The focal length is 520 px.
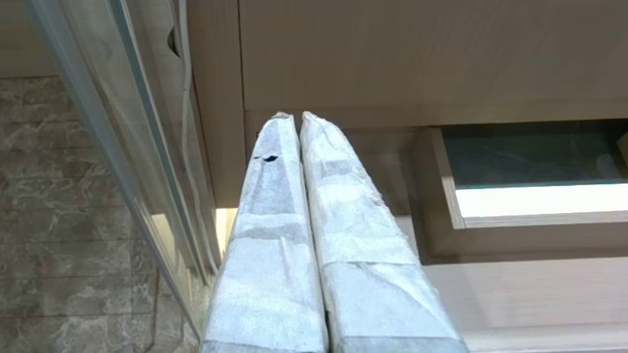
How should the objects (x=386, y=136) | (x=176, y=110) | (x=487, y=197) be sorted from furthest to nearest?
(x=487, y=197) > (x=386, y=136) > (x=176, y=110)

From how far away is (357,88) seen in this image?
639 millimetres

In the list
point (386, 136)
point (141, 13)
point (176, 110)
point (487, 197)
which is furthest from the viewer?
point (487, 197)

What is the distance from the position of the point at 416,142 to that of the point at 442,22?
0.947 ft

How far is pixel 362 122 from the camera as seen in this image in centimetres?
71.2

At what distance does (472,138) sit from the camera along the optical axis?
0.991 m

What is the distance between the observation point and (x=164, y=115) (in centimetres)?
53.0

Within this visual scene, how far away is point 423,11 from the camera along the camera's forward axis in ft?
1.774

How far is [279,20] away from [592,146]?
0.723 meters

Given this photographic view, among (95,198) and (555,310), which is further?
(95,198)

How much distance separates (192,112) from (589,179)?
2.417 feet

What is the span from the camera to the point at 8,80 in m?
1.156

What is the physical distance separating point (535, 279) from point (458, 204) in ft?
0.687

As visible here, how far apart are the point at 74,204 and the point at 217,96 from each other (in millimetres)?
572

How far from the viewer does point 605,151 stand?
1.001 meters

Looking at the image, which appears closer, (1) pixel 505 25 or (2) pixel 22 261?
(1) pixel 505 25

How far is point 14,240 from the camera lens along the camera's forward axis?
0.967m

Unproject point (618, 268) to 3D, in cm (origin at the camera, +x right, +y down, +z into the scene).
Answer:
(46.8, 14.1, 86.9)

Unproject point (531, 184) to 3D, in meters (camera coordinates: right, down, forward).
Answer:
(0.373, 0.012, 0.952)

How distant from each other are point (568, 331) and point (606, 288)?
0.335 feet

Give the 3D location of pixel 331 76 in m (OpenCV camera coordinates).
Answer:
(0.018, -0.118, 0.614)

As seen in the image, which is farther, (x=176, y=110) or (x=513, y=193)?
(x=513, y=193)

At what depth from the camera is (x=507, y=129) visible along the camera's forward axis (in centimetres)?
99.7
